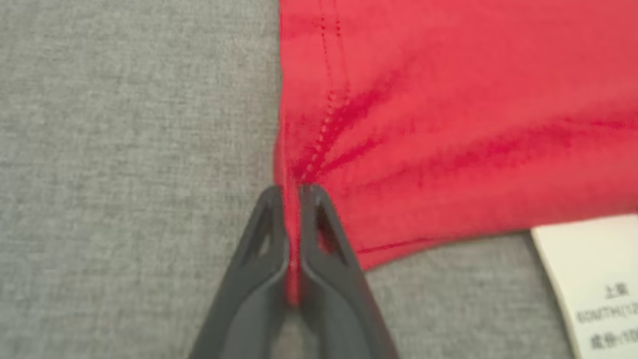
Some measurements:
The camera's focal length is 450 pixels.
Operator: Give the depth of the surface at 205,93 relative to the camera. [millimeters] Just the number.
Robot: 117
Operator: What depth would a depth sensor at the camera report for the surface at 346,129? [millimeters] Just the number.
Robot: 115
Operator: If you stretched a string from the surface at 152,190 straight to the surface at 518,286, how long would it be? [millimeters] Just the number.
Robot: 84
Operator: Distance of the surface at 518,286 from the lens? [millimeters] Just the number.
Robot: 100
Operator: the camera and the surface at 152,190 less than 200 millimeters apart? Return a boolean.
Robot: true
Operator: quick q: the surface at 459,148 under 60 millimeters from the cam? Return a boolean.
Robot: false
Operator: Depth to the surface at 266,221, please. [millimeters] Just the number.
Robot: 91
